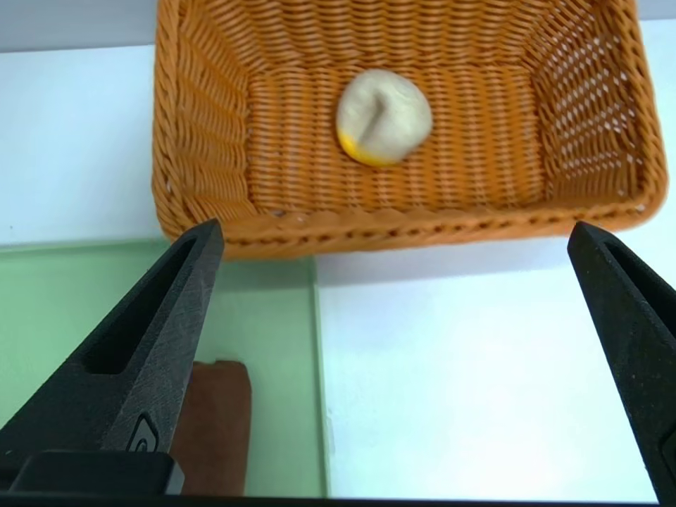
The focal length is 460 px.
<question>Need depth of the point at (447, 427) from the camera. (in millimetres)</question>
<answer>314</answer>
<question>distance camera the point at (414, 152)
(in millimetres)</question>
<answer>339</answer>
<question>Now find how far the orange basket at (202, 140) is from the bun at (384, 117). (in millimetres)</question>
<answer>119</answer>
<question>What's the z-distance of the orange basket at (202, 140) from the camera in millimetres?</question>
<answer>292</answer>
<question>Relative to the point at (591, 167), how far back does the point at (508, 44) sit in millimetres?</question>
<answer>46</answer>
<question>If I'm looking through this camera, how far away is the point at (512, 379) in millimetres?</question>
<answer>320</answer>
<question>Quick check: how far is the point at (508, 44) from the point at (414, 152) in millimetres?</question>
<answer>110</answer>
